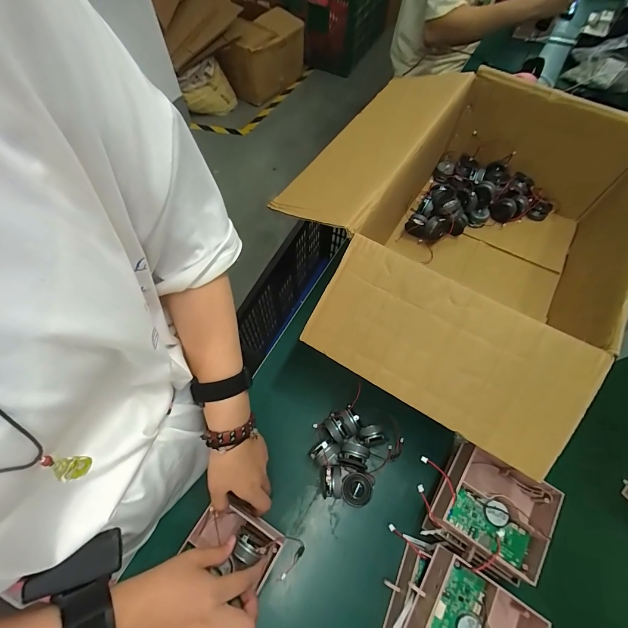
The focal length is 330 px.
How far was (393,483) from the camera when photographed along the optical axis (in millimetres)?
455

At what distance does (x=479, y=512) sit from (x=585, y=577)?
28.6 centimetres

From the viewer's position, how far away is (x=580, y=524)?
0.493 meters

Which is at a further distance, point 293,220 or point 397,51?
point 293,220

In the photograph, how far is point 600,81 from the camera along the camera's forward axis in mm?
729

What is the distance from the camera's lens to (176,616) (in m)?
0.300

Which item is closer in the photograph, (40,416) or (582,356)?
(40,416)

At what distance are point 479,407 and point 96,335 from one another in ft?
1.153

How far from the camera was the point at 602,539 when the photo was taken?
18.80 inches

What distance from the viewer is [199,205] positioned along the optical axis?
0.983 feet

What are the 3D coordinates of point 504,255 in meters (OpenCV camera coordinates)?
(0.342, -0.105, 0.600)

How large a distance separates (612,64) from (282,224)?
3.593 ft

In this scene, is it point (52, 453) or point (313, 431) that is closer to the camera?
point (52, 453)

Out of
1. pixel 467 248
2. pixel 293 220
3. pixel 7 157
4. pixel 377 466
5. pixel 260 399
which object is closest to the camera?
pixel 7 157

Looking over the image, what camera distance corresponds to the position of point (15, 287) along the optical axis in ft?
0.504

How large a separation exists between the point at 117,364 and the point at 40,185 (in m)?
0.119

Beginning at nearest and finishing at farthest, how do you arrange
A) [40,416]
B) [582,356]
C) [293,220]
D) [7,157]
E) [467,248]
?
[7,157]
[40,416]
[582,356]
[467,248]
[293,220]

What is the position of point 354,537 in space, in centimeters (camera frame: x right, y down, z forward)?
(5.2, 28.8, 43.1)

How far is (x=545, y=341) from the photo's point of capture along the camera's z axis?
0.338 meters

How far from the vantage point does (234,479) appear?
379 mm

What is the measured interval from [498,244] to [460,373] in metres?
0.369

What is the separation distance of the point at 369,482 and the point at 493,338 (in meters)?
0.242

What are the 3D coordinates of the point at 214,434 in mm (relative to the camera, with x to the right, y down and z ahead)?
(-106, 129, 358)
